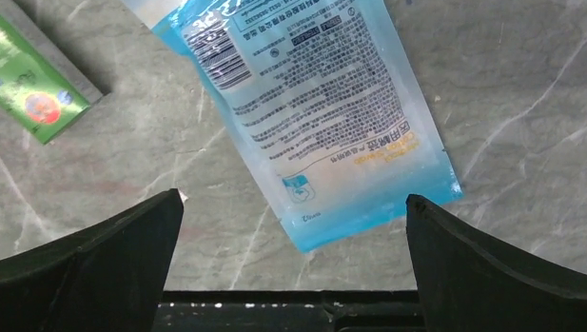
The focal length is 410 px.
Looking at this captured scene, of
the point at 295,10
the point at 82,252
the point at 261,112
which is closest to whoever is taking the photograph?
the point at 82,252

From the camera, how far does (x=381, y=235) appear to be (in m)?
0.239

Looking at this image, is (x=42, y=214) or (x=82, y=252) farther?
(x=42, y=214)

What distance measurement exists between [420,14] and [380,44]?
23 mm

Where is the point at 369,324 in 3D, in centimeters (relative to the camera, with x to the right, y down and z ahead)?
(5.0, 10.3, 27.0)

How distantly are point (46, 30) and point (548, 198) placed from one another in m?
0.265

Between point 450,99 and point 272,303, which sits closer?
point 450,99

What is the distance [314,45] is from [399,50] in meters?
0.037

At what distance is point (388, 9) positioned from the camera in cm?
17.3

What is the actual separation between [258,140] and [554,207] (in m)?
0.169

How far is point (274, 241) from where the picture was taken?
0.800ft

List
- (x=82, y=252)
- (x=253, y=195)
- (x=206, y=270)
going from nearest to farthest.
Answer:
(x=82, y=252), (x=253, y=195), (x=206, y=270)

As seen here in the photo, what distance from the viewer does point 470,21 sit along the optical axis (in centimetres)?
17.5

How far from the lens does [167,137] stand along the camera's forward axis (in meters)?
0.210

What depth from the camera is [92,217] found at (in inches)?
9.41

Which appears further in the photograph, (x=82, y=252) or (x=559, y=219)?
(x=559, y=219)

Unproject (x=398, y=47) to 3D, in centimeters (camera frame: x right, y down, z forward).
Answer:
(4.5, -5.1, 17.4)

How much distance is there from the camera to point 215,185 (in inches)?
8.84

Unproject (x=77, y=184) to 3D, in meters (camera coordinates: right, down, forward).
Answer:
(-0.117, 0.010, 0.227)

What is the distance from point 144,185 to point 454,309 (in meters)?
0.176

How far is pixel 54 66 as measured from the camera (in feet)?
0.576

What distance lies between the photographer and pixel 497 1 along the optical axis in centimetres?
17.0

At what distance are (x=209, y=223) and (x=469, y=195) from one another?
145 mm
